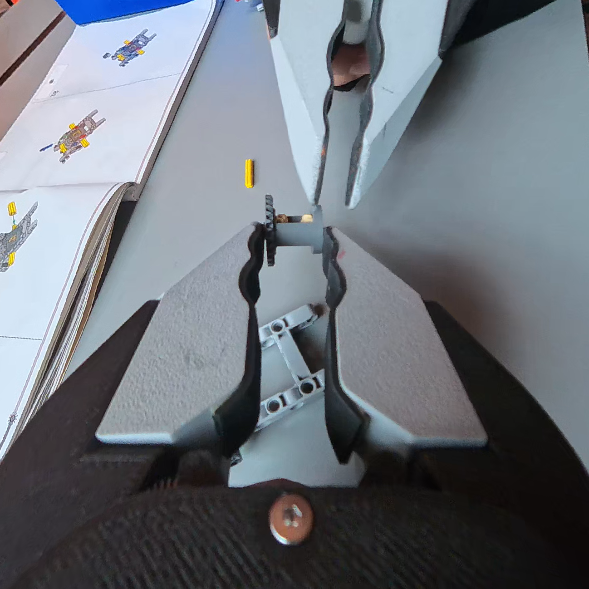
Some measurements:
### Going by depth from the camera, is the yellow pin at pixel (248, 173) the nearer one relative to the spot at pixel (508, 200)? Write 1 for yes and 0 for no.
0

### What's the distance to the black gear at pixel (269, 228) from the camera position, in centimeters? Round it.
13 centimeters.

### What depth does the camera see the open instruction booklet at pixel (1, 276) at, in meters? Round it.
Estimated at 0.25 meters.

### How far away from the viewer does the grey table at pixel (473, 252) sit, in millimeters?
174 millimeters or so.

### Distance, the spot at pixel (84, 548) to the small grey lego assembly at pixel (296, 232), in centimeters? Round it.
Around 11 centimeters.

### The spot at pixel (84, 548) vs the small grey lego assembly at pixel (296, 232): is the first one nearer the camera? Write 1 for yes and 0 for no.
1

